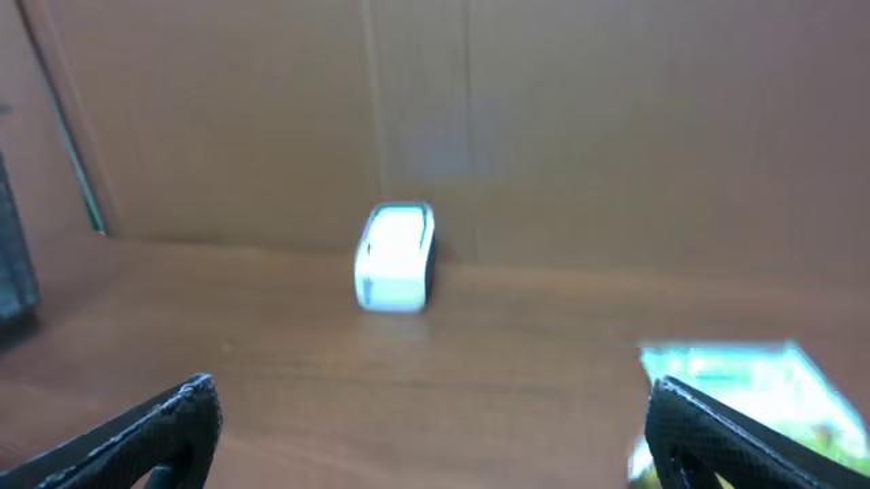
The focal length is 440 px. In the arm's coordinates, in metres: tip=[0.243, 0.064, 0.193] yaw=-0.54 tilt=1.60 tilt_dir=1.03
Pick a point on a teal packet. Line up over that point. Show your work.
Teal packet: pixel (741, 387)
Going straight down, the gripper lands: below the image
Gap right in the image: about 0.229 m
Gap up in the image: about 0.200 m
Image right, in the arm's axes = (cos(yaw), sin(yaw)) = (cos(-0.54), sin(-0.54)) = (0.858, -0.514)
Image up, in the arm's axes = (-sin(yaw), cos(yaw)) = (0.514, 0.858)
Move = gap right * image right + gap up * image up = 0.229 * (0.858, -0.514) + 0.200 * (0.514, 0.858) = (0.299, 0.054) m
Target = tip + move = (0.243, 0.064) + (0.299, 0.054) = (0.542, 0.118) m
Distance to move = sqrt(0.299^2 + 0.054^2) = 0.304 m
Lined up before the move (within 0.02 m)? 0.304 >= 0.02, so no
